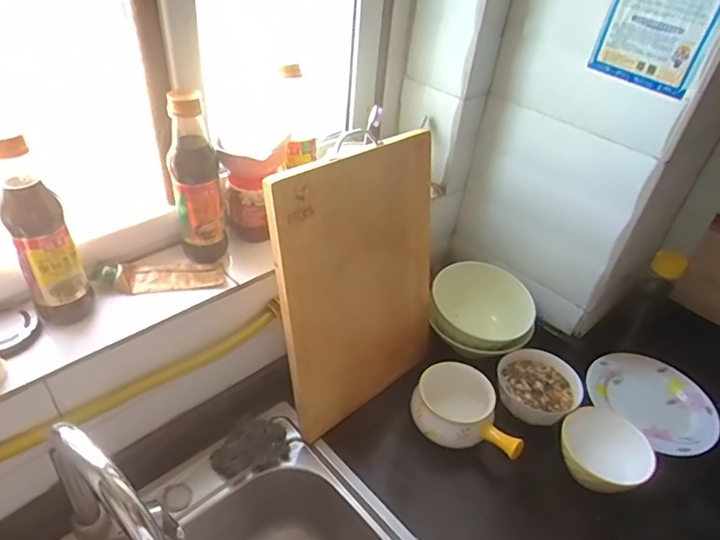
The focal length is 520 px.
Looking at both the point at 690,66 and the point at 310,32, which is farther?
the point at 310,32

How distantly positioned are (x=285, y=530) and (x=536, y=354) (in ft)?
1.760

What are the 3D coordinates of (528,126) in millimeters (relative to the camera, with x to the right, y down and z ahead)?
(292, -250, 900)

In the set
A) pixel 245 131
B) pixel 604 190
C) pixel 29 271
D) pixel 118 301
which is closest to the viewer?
pixel 29 271

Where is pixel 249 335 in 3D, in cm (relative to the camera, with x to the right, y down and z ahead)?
(-17.4, 10.3, 81.3)

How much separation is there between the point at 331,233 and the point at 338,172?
3.32 inches

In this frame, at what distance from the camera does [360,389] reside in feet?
2.789

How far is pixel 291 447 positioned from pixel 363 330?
0.228 metres

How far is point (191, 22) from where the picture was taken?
62.8cm

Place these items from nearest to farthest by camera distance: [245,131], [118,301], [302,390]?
[118,301], [302,390], [245,131]

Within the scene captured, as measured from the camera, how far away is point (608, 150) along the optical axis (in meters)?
0.834

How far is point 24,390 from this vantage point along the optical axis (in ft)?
1.935

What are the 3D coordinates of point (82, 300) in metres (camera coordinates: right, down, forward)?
(-0.344, 0.038, 0.638)

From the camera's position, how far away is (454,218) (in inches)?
44.17

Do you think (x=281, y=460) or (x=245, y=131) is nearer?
(x=281, y=460)

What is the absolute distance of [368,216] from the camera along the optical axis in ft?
2.473

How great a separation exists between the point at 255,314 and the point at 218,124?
448 mm

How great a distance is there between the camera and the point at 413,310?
35.75 inches

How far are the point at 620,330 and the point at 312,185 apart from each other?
0.822 m

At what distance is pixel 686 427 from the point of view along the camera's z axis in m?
0.942

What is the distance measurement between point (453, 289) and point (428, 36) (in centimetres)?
51.0

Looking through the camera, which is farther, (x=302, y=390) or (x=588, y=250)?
(x=588, y=250)

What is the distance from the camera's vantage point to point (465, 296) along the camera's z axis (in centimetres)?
107.1
